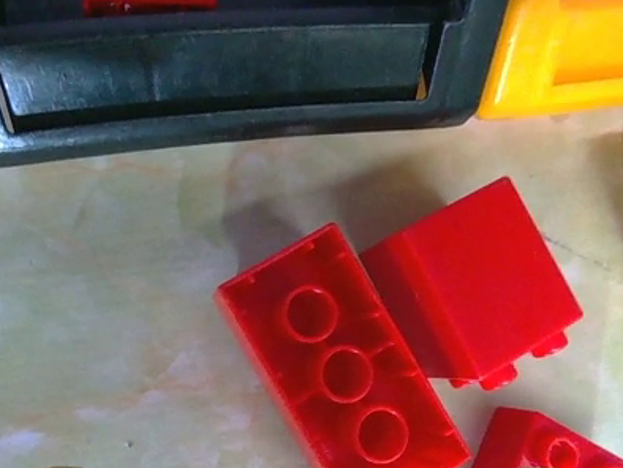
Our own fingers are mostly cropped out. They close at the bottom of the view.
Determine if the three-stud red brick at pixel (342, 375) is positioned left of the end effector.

no

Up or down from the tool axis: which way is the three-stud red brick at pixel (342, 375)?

down

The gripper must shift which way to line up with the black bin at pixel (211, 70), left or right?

left

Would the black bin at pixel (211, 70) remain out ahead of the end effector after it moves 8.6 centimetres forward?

no

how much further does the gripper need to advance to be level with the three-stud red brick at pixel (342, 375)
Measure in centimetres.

around 4.6 centimetres

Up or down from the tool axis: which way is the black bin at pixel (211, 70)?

up

